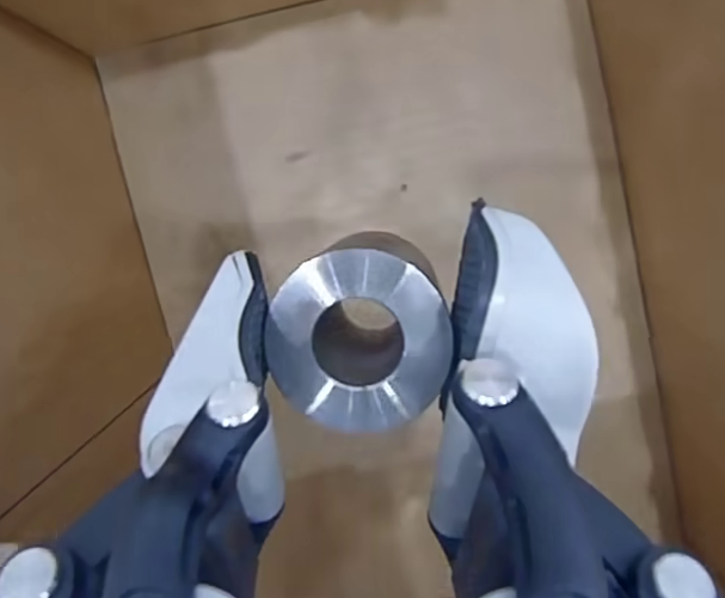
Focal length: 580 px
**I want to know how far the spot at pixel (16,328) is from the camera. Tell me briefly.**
From the viewpoint of this photo, the spot at pixel (16,328) is 157 millimeters away.

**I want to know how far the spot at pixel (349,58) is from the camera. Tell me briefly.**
From the viewpoint of this photo, the spot at pixel (349,58) is 240 millimeters away.

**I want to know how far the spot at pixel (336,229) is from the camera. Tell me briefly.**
From the viewpoint of this photo, the spot at pixel (336,229) is 253 millimeters away.

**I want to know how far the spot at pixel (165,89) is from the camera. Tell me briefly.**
From the viewpoint of this photo, the spot at pixel (165,89) is 241 millimeters away.

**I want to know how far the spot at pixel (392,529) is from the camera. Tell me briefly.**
From the viewpoint of this photo, the spot at pixel (392,529) is 279 millimeters away.

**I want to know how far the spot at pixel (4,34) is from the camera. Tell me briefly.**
From the viewpoint of this photo, the spot at pixel (4,34) is 177 millimeters away.

